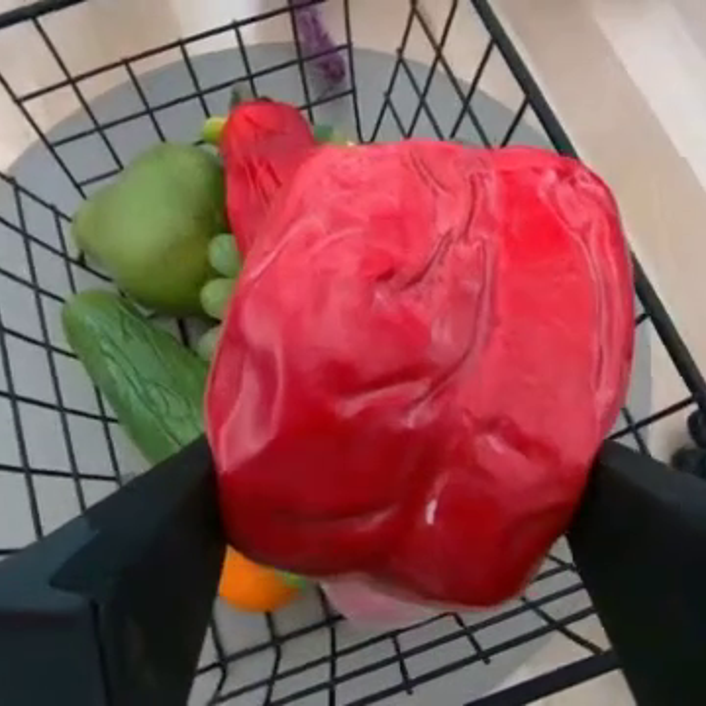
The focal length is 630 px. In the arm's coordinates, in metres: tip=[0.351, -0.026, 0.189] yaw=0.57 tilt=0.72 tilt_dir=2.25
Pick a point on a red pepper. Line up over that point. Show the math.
Red pepper: pixel (418, 385)
Spot straight below the gripper: (400, 460)
Error right in the picture ~ 0.002 m
Error up in the picture ~ 0.003 m
Picture right, in the arm's axes = (cos(yaw), sin(yaw)) = (cos(0.57), sin(0.57)) = (0.842, 0.540)
Picture up, in the arm's axes = (-sin(yaw), cos(yaw)) = (-0.540, 0.842)
Move = error right * picture right + error up * picture up = 0.002 * (0.842, 0.540) + 0.003 * (-0.540, 0.842) = (0.000, 0.004) m
New position = tip + move = (0.351, -0.026) + (0.000, 0.004) = (0.351, -0.022) m
Distance to move = sqrt(0.000**2 + 0.004**2) = 0.004 m
Lined up before moving (within 0.02 m)? 0.004 < 0.02, so yes
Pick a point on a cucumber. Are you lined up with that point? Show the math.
Cucumber: pixel (148, 371)
Spot straight below the gripper: (400, 460)
Error right in the picture ~ -0.099 m
Error up in the picture ~ 0.060 m
Picture right, in the arm's axes = (cos(yaw), sin(yaw)) = (cos(0.57), sin(0.57)) = (0.842, 0.540)
Picture up, in the arm's axes = (-sin(yaw), cos(yaw)) = (-0.540, 0.842)
Move = error right * picture right + error up * picture up = -0.099 * (0.842, 0.540) + 0.060 * (-0.540, 0.842) = (-0.116, -0.003) m
New position = tip + move = (0.351, -0.026) + (-0.116, -0.003) = (0.235, -0.029) m
Distance to move = sqrt((-0.116)**2 + (-0.003)**2) = 0.116 m
Lined up (within 0.02 m)? 0.116 >= 0.02, so no
